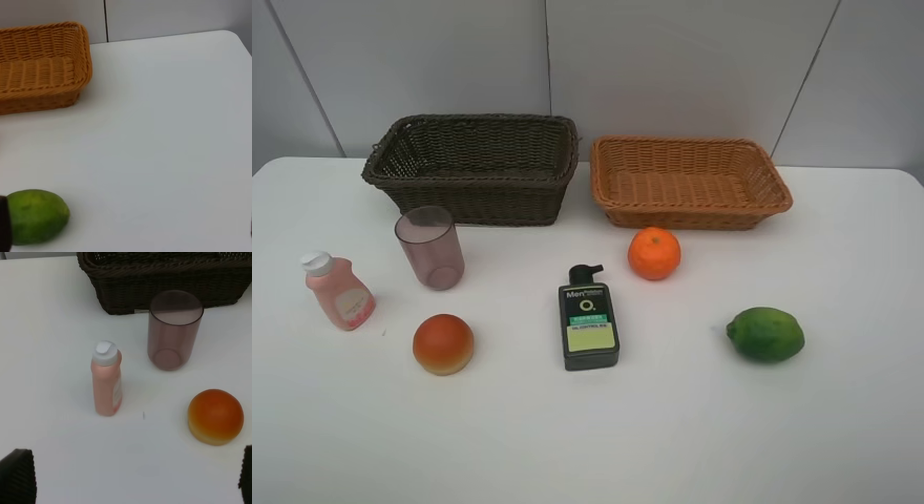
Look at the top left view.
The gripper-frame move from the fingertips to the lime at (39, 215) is 3.6 inches left, 5.8 inches down and 7.3 inches forward.
